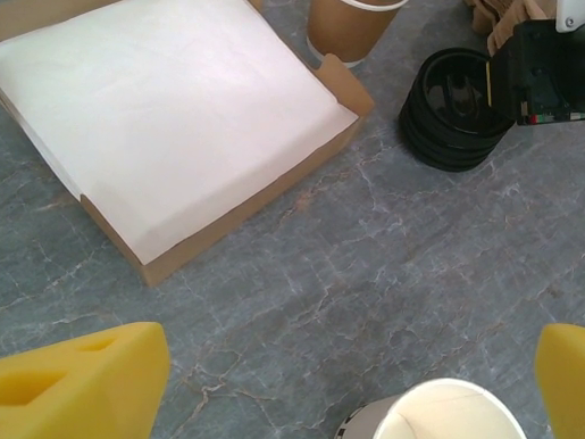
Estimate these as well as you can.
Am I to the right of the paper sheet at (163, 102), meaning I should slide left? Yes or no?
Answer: Yes.
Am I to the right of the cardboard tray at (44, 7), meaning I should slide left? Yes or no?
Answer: Yes.
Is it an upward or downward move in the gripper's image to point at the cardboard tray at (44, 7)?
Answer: Seen from the hand camera, aiming at the cardboard tray at (44, 7) calls for a shift up.
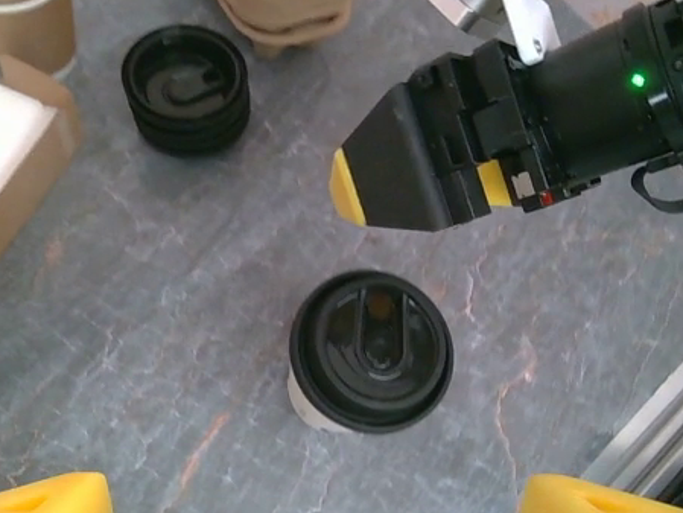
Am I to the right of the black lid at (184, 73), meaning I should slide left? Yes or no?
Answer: Yes.
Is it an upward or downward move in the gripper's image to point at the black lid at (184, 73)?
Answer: Seen from the hand camera, aiming at the black lid at (184, 73) calls for a shift up.
